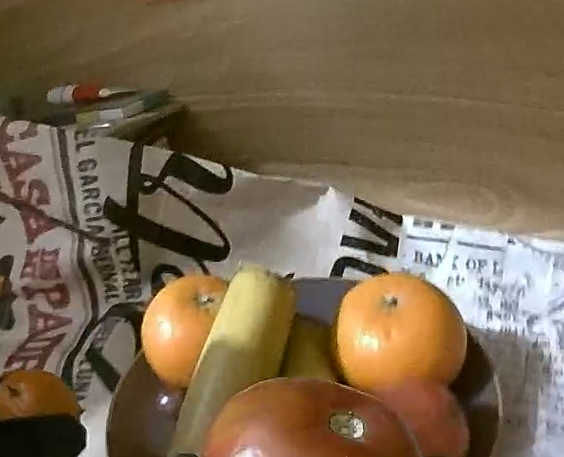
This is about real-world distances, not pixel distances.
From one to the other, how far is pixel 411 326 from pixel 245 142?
8.65 inches

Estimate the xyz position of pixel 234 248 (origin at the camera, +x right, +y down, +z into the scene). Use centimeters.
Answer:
(-3.2, 1.3, 35.5)

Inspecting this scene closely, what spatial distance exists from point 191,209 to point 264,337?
140 millimetres

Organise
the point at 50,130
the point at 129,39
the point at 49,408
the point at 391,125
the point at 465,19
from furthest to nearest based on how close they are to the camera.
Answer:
the point at 129,39
the point at 391,125
the point at 50,130
the point at 465,19
the point at 49,408

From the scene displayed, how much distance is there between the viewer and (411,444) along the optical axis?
10.2 cm

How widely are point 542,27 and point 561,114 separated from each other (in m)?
0.056

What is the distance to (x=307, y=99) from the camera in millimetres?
358

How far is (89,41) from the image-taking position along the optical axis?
15.99 inches

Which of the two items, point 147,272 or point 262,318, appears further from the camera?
point 147,272

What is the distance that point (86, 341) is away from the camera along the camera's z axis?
333mm

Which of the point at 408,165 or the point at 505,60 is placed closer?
the point at 505,60

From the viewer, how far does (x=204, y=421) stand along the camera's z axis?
0.199 metres

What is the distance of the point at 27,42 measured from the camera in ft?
1.419

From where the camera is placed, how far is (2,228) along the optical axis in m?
0.359

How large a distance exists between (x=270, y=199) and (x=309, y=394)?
242 millimetres

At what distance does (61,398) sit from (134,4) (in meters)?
0.309

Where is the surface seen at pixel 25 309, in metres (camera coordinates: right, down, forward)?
(-0.194, 0.053, 0.360)

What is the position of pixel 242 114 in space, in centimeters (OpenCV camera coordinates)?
(-2.9, -8.6, 38.5)

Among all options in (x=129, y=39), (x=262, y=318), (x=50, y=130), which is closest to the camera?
(x=262, y=318)

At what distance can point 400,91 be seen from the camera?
1.071 ft

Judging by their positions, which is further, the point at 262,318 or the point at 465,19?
the point at 465,19

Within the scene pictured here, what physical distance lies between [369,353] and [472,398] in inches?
2.29

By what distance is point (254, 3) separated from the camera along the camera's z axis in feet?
1.107
